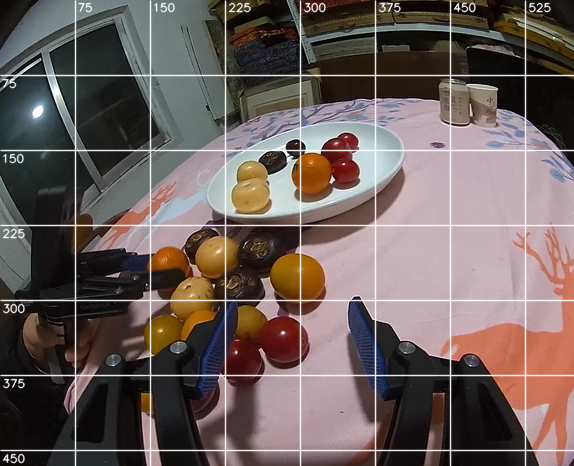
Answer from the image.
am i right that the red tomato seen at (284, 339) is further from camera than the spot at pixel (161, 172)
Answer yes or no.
No

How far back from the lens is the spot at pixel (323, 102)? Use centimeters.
In camera coordinates, the spot at pixel (323, 102) has a depth of 127.6 cm.

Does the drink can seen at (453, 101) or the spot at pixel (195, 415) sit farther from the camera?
Checking the drink can seen at (453, 101) against the spot at pixel (195, 415), the farther from the camera turns out to be the drink can seen at (453, 101).

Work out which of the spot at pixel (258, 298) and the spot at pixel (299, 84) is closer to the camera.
Of the spot at pixel (258, 298) and the spot at pixel (299, 84), the one in front from the camera's view is the spot at pixel (258, 298).

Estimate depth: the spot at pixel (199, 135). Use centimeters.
The camera is separated from the spot at pixel (199, 135) by 143.3 cm.

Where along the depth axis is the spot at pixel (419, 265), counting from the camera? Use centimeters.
In this image, the depth of the spot at pixel (419, 265) is roughly 15.7 cm.

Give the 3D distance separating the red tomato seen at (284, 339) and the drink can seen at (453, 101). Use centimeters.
The segment joining the red tomato seen at (284, 339) and the drink can seen at (453, 101) has a length of 47.7 cm.

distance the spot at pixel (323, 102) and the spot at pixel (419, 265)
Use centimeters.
The actual distance between the spot at pixel (323, 102) and the spot at pixel (419, 265) is close to 139.8 cm.

